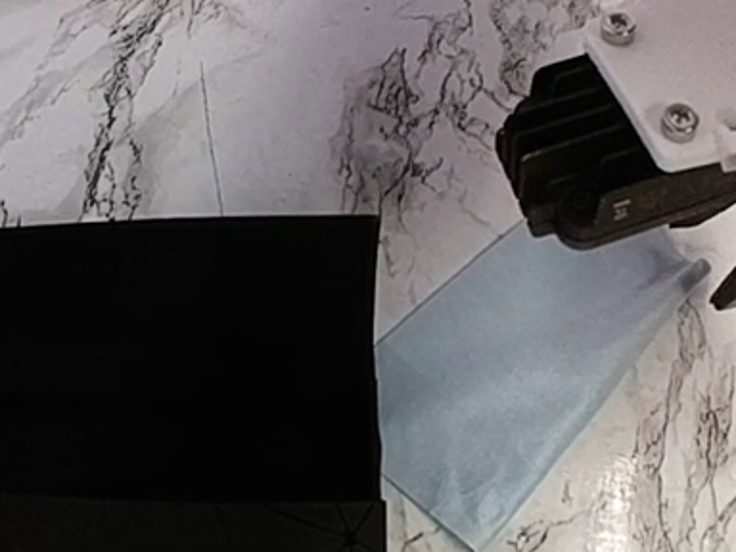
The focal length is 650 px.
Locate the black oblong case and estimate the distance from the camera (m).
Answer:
(127, 384), 0.192 m

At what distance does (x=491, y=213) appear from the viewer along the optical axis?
9.26 inches

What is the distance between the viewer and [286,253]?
173 mm

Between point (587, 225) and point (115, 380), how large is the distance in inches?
5.84

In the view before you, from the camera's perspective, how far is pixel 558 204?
4.82 inches

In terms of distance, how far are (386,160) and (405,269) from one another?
0.05 meters

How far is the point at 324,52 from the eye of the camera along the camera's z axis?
0.27 metres

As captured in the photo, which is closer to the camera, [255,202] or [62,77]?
[255,202]

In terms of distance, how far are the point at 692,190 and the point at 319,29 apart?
0.669 ft

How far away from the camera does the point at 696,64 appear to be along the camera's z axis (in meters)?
0.11

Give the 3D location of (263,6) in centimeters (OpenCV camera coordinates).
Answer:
(-4.8, -12.6, 28.2)

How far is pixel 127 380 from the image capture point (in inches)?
7.60

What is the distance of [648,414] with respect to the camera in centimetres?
20.2

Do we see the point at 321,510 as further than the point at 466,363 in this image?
No

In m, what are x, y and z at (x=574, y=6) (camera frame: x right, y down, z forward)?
(0.103, -0.136, 0.296)

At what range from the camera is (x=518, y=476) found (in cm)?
18.6

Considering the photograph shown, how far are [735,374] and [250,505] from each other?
0.18 meters

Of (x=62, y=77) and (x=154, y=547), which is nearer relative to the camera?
(x=154, y=547)
